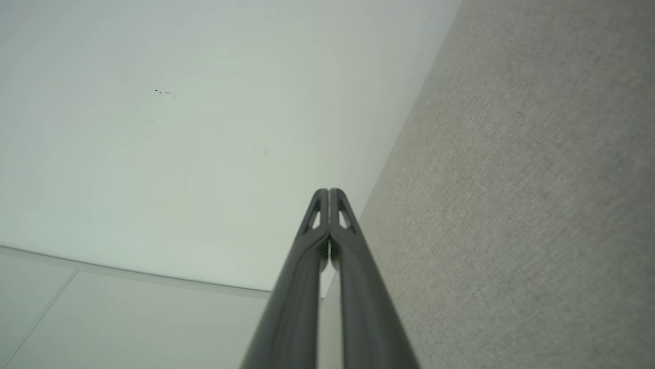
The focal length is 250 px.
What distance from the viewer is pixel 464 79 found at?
0.813 feet

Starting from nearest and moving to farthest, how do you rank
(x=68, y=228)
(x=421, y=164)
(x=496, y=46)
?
(x=496, y=46)
(x=421, y=164)
(x=68, y=228)

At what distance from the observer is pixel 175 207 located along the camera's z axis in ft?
2.413

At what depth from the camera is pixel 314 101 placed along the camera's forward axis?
57.6 centimetres

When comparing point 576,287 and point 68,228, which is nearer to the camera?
point 576,287

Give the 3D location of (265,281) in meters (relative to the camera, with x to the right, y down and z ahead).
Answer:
(-0.232, 0.375, 0.951)

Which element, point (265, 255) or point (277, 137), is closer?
point (277, 137)

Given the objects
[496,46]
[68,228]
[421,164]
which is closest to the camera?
[496,46]

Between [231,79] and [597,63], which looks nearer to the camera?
[597,63]

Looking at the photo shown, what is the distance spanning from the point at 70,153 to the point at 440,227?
0.880 metres

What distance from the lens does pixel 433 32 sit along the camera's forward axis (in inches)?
19.62

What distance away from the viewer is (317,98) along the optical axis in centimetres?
57.0

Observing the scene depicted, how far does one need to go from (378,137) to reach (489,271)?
48.6cm

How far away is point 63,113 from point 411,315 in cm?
83.8

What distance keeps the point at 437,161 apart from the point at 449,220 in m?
0.068

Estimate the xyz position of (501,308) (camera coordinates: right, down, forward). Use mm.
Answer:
(114, 82, 160)

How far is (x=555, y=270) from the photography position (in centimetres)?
13.4

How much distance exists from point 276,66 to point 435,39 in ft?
1.094

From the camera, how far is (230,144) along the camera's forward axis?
2.070 feet

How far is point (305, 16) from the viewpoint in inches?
18.96

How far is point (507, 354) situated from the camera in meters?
0.149

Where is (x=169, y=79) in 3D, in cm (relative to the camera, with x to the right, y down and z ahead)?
(-34.3, -22.5, 54.0)

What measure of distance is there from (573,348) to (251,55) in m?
0.599
